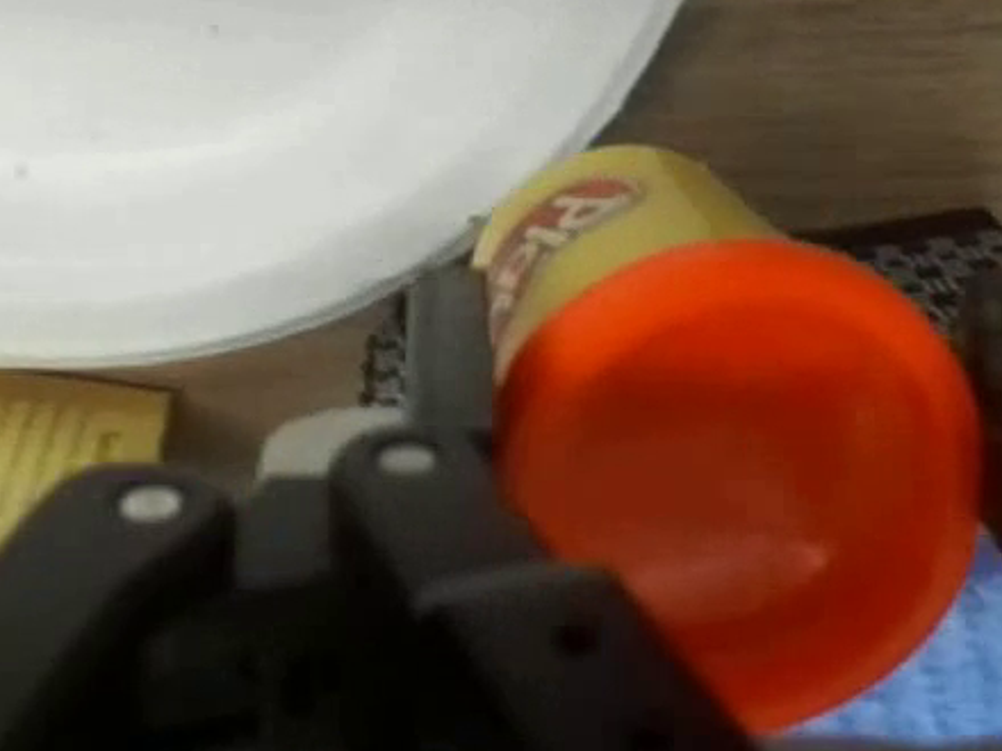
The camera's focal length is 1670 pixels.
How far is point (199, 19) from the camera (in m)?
0.279
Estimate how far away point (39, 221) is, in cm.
29.1
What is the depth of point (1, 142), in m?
0.289
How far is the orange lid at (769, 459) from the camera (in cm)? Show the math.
Actual size ~ 4.7 cm
Opposite edges: (584, 292), (942, 616)
Size in pixels = sqrt((942 - 584)**2 + (616 - 292)**2) = 483 px
Distance = focal length * actual size / size in pixels = 1670 * 4.7 / 483 = 16.3 cm
